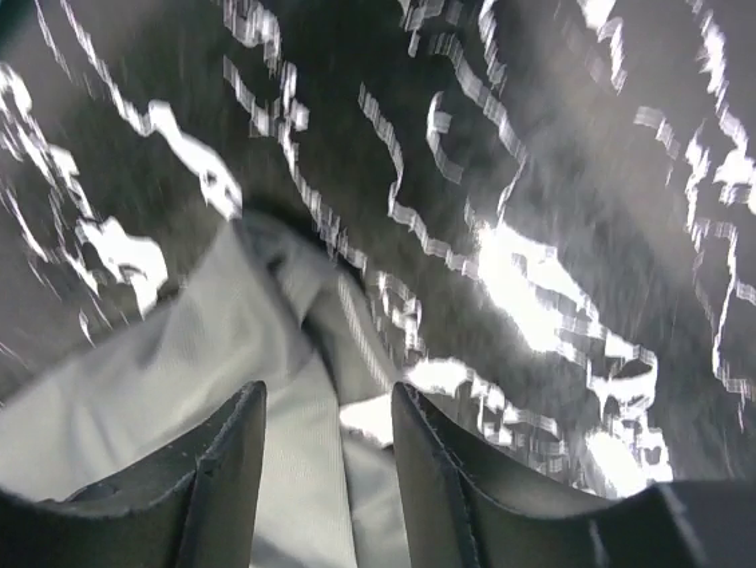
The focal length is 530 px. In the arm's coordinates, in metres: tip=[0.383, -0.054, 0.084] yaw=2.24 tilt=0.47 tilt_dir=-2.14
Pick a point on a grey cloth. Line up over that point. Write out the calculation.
Grey cloth: pixel (266, 311)
Spot straight below the gripper: (358, 300)
Offset right in the image ≈ -0.033 m
Offset up in the image ≈ 0.002 m
Image right, in the arm's axes = (cos(yaw), sin(yaw)) = (cos(2.24), sin(2.24)) = (-0.620, 0.784)
Image up, in the arm's axes = (-sin(yaw), cos(yaw)) = (-0.784, -0.620)
Move = offset right · image right + offset up · image up = -0.033 · (-0.620, 0.784) + 0.002 · (-0.784, -0.620) = (0.019, -0.027) m
Goal = tip + move = (0.383, -0.054) + (0.019, -0.027) = (0.402, -0.081) m
Distance to move = √(0.019² + (-0.027)²) = 0.033 m
Lined up before moving (within 0.02 m)? 0.033 ≥ 0.02, so no
